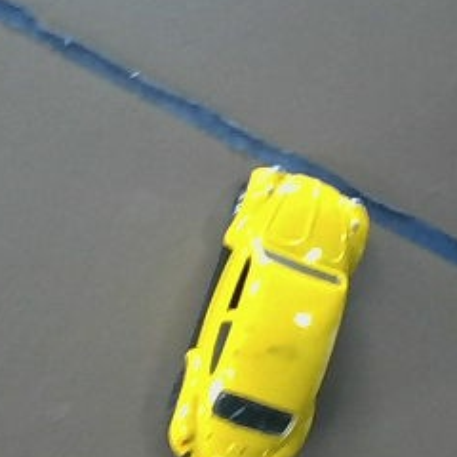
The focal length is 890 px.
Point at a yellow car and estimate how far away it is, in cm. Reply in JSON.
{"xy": [246, 389], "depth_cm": 28.7}
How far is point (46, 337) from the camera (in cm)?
29.9
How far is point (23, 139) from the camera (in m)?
0.308
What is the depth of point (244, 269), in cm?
29.7
